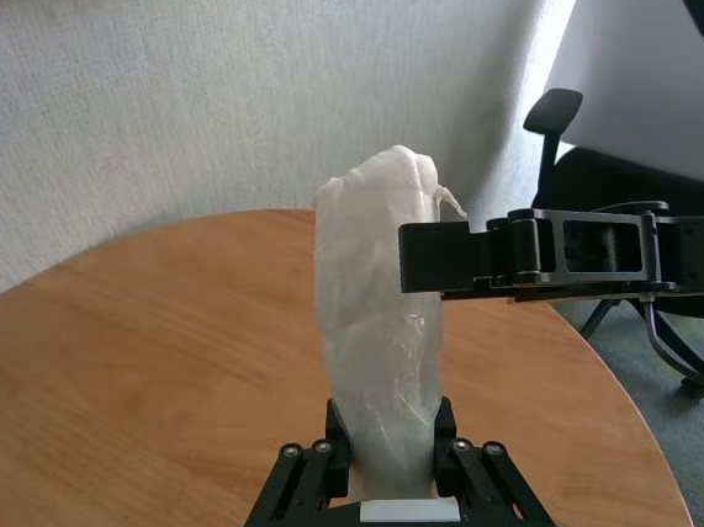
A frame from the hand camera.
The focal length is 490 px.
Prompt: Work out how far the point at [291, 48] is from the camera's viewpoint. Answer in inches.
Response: 23.4 in

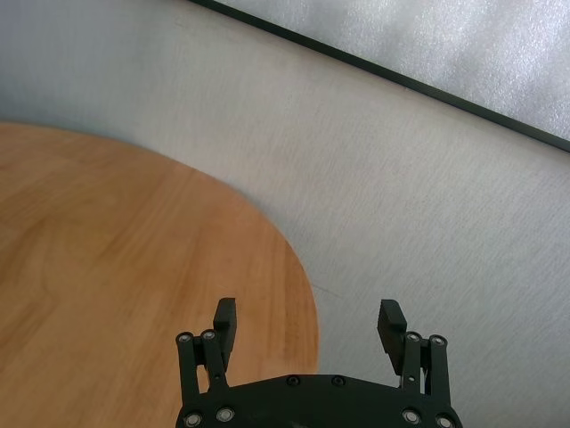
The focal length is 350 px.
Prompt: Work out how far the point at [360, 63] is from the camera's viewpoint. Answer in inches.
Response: 17.6 in

